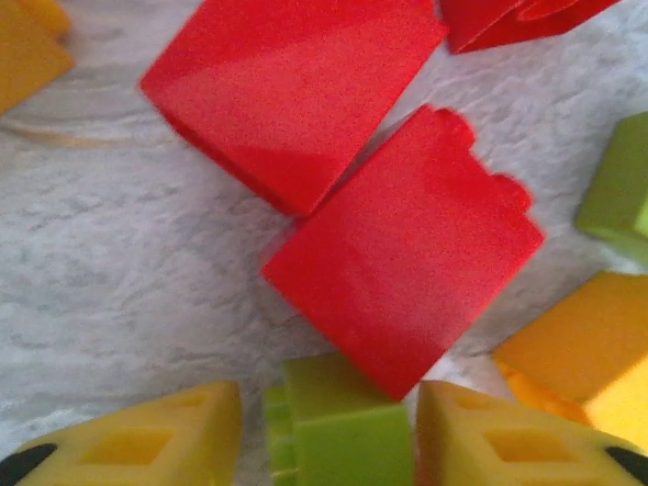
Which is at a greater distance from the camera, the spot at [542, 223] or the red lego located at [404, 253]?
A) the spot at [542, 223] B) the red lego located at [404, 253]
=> A
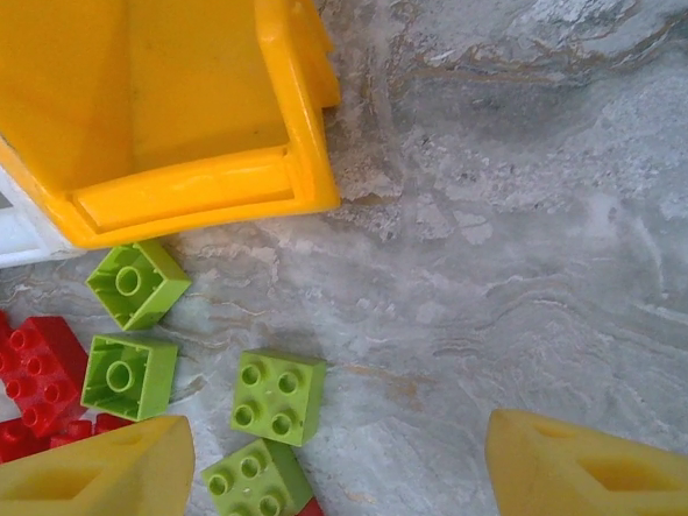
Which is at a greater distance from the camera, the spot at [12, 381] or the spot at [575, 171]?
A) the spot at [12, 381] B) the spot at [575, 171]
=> A
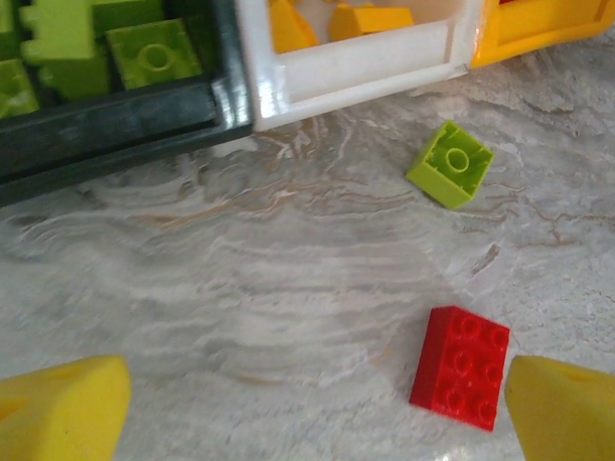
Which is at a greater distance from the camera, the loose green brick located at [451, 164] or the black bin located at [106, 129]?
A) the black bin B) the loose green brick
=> B
